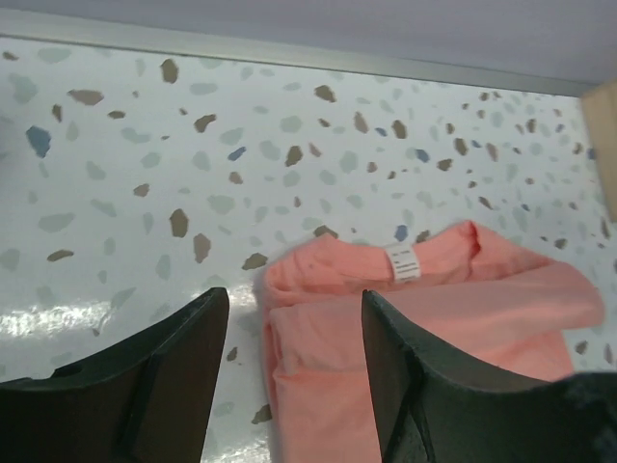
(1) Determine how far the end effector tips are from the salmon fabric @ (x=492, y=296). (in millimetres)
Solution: Around 195 mm, I'd say.
